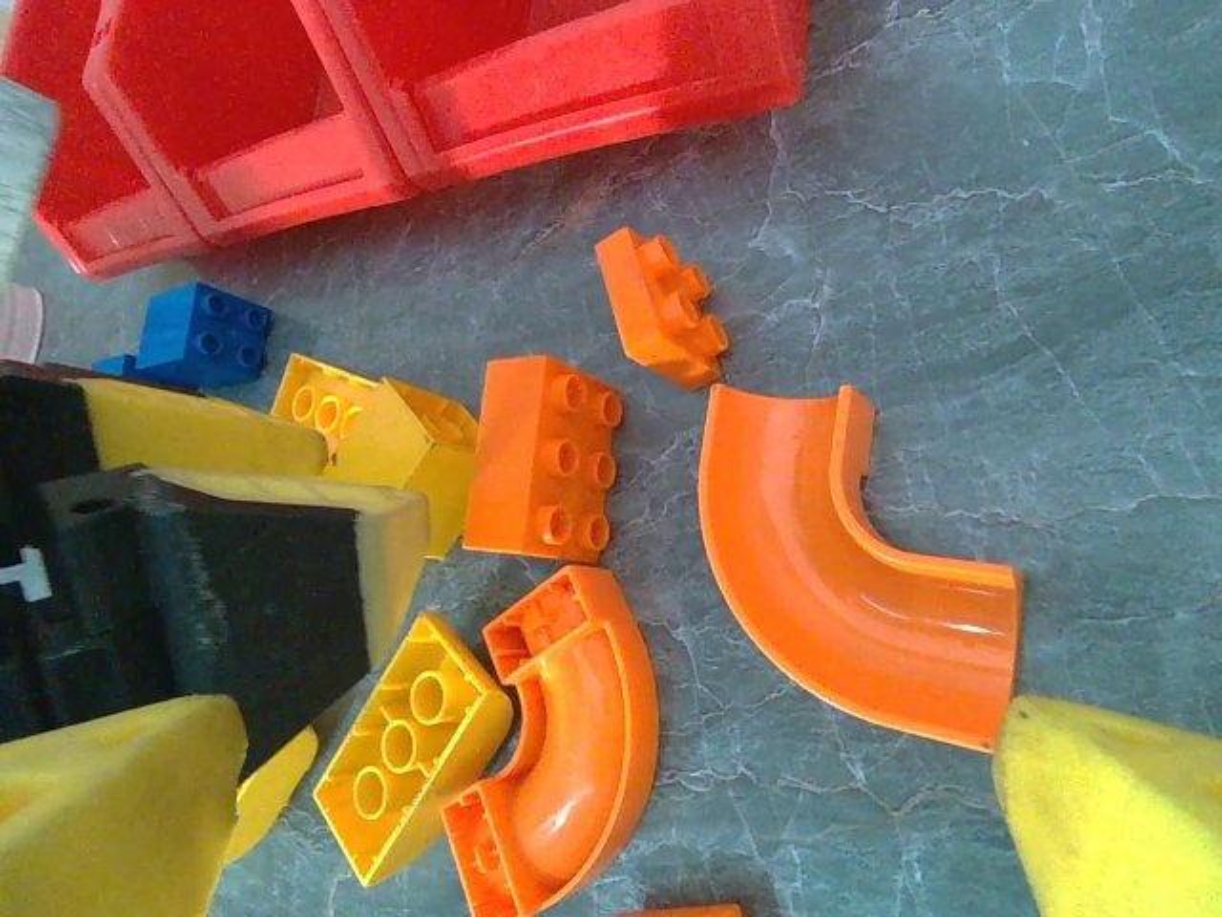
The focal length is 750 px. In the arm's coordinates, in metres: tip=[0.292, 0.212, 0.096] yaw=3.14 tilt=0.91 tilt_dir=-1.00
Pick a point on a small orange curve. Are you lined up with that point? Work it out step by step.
Small orange curve: pixel (898, 635)
Going straight down, the gripper lands at: (805, 707)
Error right in the picture ≈ 0.017 m
Error up in the picture ≈ 0.014 m
Picture right, in the arm's axes = (cos(yaw), sin(yaw)) = (cos(3.14), sin(3.14)) = (-1.000, 0.002)
Picture up, in the arm's axes = (-sin(yaw), cos(yaw)) = (-0.002, -1.000)
Move = error right × picture right + error up × picture up = 0.017 × (-1.000, 0.002) + 0.014 × (-0.002, -1.000) = (-0.017, -0.014) m
Target = tip + move = (0.292, 0.212) + (-0.017, -0.014) = (0.275, 0.198) m
Length of the move = √((-0.017)² + (-0.014)²) = 0.022 m
Lined up (within 0.02 m)? 0.022 ≥ 0.02, so no
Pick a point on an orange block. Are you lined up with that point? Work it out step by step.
Orange block: pixel (548, 419)
Going straight down, the gripper lands at: (805, 707)
Error right in the picture ≈ -0.054 m
Error up in the picture ≈ 0.065 m
Picture right, in the arm's axes = (cos(yaw), sin(yaw)) = (cos(3.14), sin(3.14)) = (-1.000, 0.002)
Picture up, in the arm's axes = (-sin(yaw), cos(yaw)) = (-0.002, -1.000)
Move = error right × picture right + error up × picture up = -0.054 × (-1.000, 0.002) + 0.065 × (-0.002, -1.000) = (0.054, -0.065) m
Target = tip + move = (0.292, 0.212) + (0.054, -0.065) = (0.346, 0.147) m
Length of the move = √(0.054² + (-0.065)²) = 0.085 m
Lined up (within 0.02 m)? 0.085 ≥ 0.02, so no
